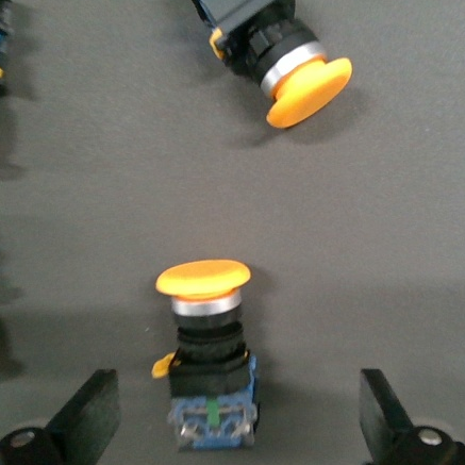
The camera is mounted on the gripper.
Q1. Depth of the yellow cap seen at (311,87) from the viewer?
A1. Estimated at 0.153 m.

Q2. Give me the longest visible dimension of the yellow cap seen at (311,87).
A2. I'd put the yellow cap seen at (311,87) at 0.037 m.

